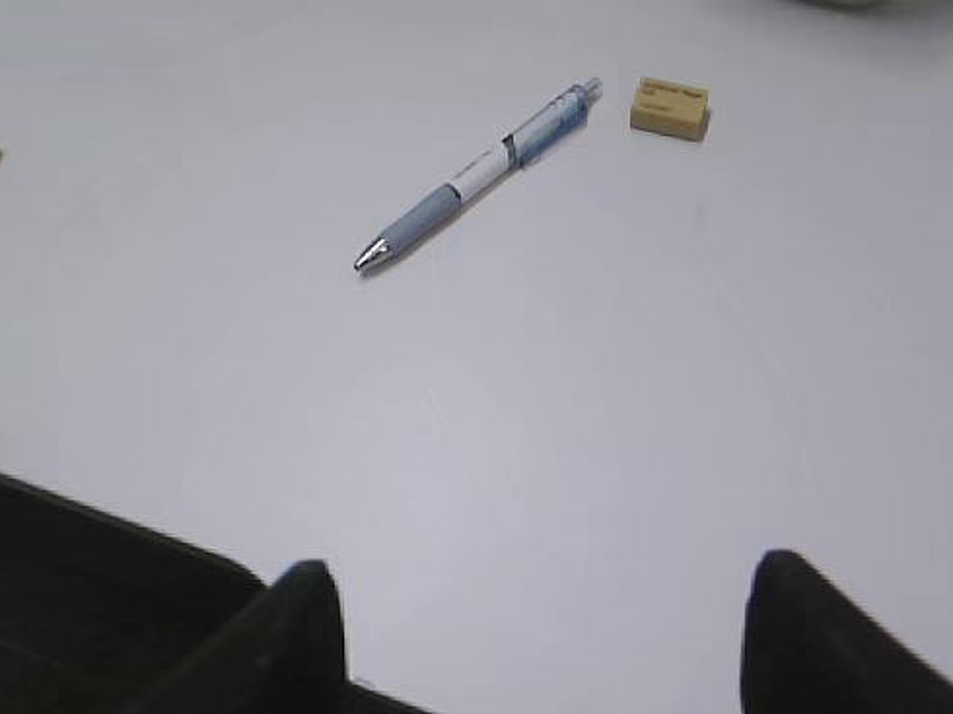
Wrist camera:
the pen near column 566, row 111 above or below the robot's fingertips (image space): Above.
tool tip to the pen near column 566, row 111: 35 centimetres.
